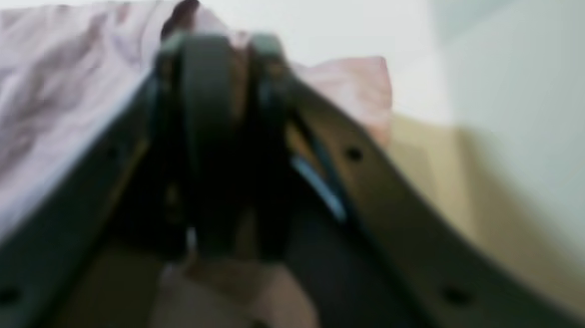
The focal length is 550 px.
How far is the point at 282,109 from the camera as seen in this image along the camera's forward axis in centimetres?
9.4

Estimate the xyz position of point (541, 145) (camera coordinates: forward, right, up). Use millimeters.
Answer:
(272, 116, 10)

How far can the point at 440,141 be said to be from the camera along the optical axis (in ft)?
0.91

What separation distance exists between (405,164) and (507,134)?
0.166 ft

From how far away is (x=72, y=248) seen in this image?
65mm

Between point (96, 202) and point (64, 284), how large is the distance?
15mm

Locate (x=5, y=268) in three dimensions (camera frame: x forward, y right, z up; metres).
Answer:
(0.062, -0.033, -0.012)

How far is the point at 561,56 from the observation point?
0.29 meters

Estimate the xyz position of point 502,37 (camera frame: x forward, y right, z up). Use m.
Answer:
(0.293, 0.109, 0.067)

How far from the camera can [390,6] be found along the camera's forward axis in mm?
307

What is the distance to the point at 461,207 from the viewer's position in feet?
0.87

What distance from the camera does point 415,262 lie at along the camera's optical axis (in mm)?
65

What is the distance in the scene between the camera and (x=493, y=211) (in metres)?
0.26

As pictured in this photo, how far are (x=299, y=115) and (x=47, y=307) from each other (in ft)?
0.16

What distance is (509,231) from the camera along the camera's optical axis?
0.851 feet
